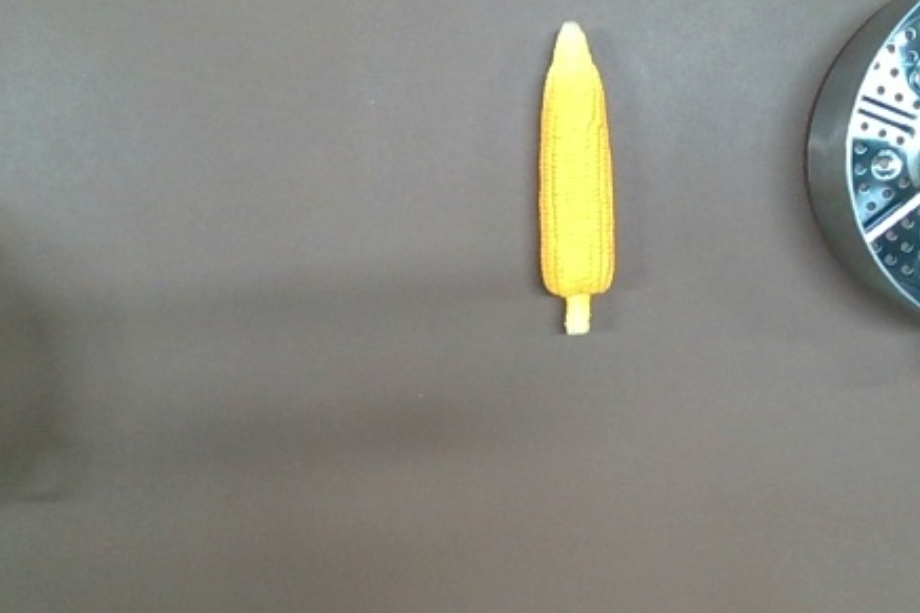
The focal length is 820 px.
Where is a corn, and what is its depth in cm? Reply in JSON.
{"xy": [575, 140], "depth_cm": 53.3}
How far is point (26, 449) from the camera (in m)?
0.642
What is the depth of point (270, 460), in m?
0.635
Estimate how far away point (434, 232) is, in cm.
59.1
